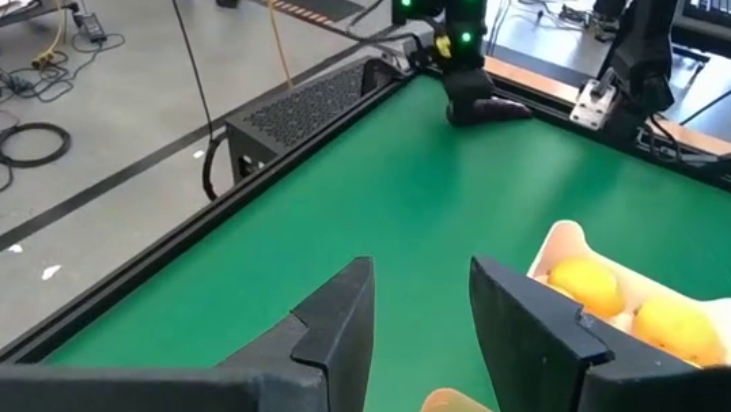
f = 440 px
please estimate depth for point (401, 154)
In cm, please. about 64.2 cm
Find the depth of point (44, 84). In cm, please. about 224.3 cm
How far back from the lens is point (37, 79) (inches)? about 89.6 in
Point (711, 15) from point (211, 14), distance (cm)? about 294.2 cm
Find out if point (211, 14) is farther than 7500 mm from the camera no
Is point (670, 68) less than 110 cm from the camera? yes
